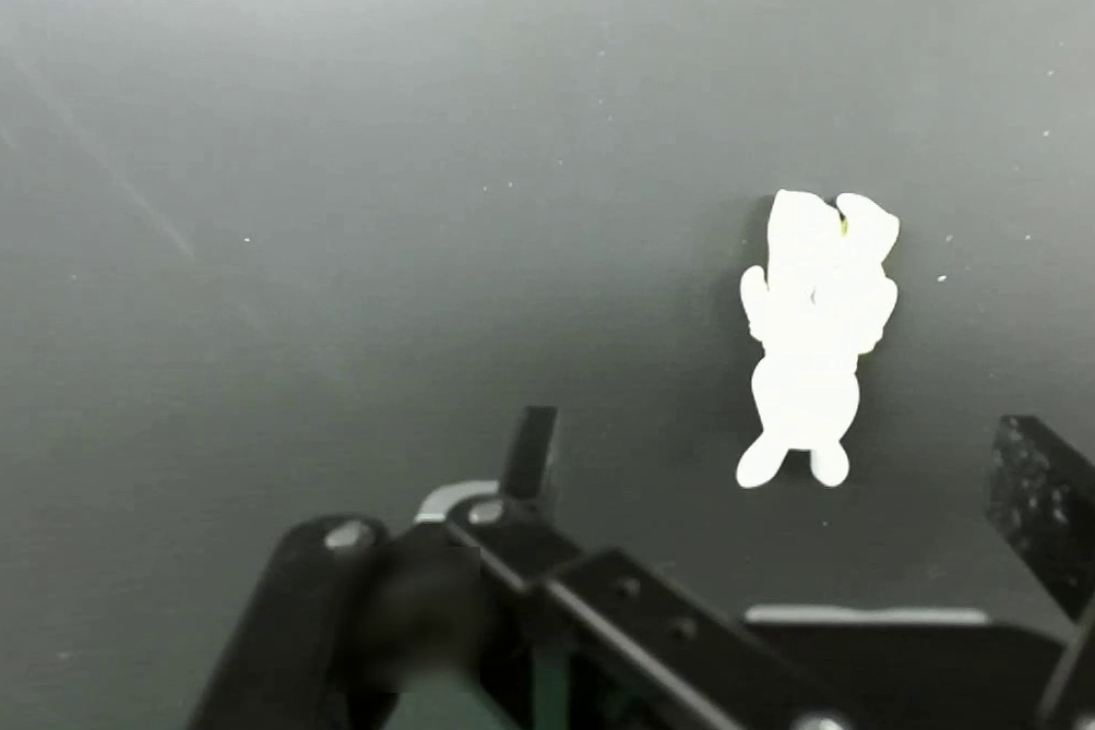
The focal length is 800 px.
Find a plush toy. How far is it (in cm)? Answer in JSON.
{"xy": [814, 334], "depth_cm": 25.5}
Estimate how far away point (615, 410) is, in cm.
28.6
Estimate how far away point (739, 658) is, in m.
0.079
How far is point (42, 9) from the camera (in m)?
0.268
